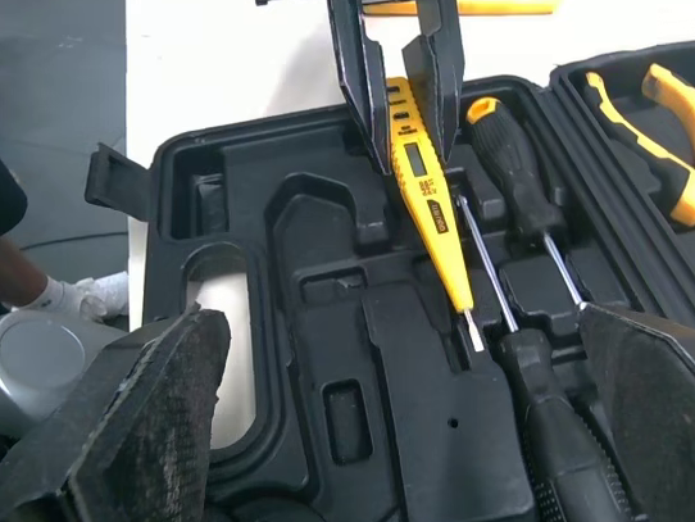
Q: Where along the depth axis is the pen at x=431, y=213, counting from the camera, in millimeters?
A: 192 millimeters
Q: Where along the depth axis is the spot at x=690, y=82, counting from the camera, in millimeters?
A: 244 millimeters
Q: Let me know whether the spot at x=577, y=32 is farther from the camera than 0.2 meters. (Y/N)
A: Y
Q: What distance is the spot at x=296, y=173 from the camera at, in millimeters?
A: 235 millimeters
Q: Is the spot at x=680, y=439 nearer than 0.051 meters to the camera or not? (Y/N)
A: N
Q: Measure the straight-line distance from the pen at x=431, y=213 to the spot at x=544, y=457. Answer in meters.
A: 0.093 meters
